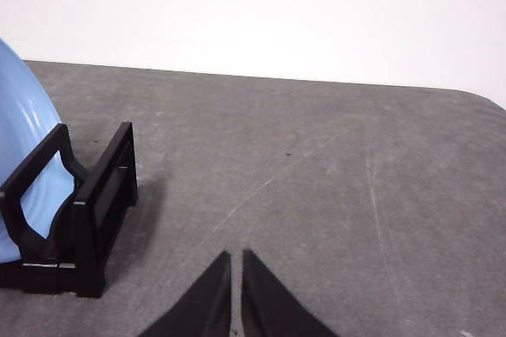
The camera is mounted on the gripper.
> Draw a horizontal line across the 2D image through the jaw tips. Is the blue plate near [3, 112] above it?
yes
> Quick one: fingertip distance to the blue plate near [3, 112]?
28.8 cm
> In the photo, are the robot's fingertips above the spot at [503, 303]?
yes
